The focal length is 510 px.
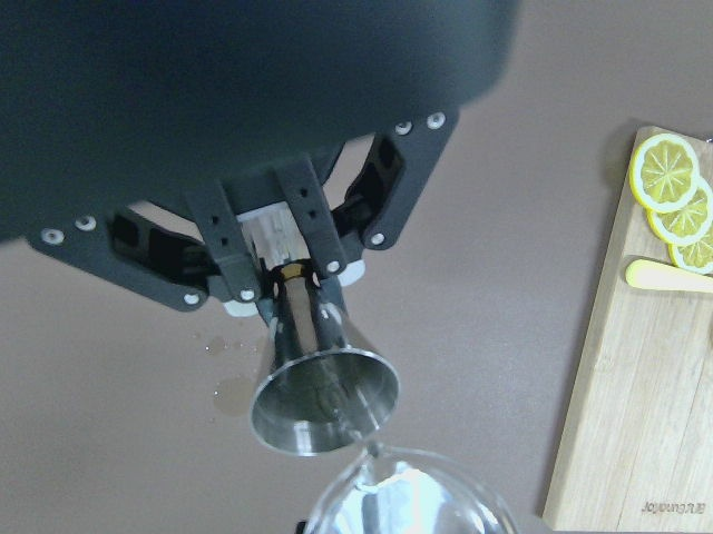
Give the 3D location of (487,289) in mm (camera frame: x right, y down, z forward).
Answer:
(98, 19, 391)

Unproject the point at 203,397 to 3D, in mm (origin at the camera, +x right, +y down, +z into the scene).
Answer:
(-104, 90, 348)

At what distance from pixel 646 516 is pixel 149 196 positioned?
0.517 metres

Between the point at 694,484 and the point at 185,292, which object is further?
the point at 694,484

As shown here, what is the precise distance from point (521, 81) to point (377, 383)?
11.37 inches

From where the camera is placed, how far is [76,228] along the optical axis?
0.142 m

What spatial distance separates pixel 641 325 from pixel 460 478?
0.188 metres

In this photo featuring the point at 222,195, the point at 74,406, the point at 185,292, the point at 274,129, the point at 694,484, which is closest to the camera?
the point at 274,129

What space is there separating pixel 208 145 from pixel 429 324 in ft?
1.102

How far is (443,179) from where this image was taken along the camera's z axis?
1.213 feet

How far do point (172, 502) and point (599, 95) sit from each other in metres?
0.429

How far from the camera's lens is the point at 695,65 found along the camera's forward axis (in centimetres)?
40.9

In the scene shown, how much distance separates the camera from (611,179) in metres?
0.404

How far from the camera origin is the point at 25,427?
1.058 ft

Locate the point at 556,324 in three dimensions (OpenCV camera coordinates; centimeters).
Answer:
(15.9, 4.7, 41.1)

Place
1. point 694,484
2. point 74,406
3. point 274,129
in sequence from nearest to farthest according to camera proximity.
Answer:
point 274,129 < point 74,406 < point 694,484

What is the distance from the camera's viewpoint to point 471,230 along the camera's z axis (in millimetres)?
381

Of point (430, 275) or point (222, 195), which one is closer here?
point (222, 195)

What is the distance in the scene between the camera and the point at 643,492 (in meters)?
0.436

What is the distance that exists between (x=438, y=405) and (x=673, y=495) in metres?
0.238

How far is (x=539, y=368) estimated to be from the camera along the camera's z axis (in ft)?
1.355

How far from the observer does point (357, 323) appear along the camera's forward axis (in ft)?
1.210

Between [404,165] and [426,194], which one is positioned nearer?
[404,165]
